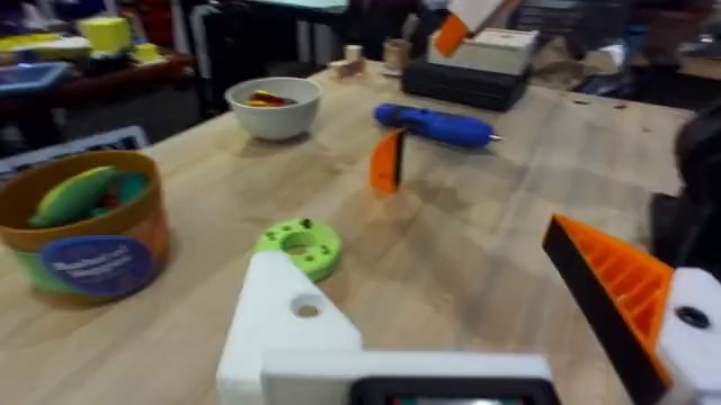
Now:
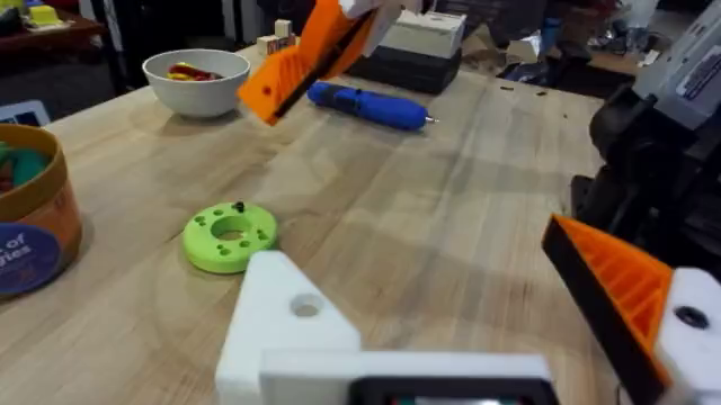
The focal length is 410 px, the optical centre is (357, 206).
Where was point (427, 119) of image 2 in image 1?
[492, 137]
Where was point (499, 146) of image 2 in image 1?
[570, 164]
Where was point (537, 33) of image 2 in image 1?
[620, 41]
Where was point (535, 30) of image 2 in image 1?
[617, 39]
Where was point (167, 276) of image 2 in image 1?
[240, 285]
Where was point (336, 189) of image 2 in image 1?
[397, 207]
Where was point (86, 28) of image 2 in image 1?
[180, 61]
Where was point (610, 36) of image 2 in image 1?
[705, 40]
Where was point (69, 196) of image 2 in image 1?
[161, 212]
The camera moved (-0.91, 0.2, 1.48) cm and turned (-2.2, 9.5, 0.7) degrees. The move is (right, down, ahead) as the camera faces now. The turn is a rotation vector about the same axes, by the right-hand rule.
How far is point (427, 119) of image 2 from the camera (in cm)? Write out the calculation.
In image 1: (492, 137)
Lens distortion: small
Corrected for the turn = (492, 137) rotated by (2.2, -9.5, -0.7) degrees = (420, 123)
Shift in x = 420 - 427 = -7 px, too small to triangulate
Depth by eye ≈ 66.7 cm
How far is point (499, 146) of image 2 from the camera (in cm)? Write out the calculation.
In image 1: (570, 164)
Lens distortion: small
Corrected for the turn = (570, 164) rotated by (2.2, -9.5, -0.7) degrees = (490, 149)
Shift in x = 490 - 499 = -9 px, too small to triangulate
Depth by eye ≈ 63.6 cm
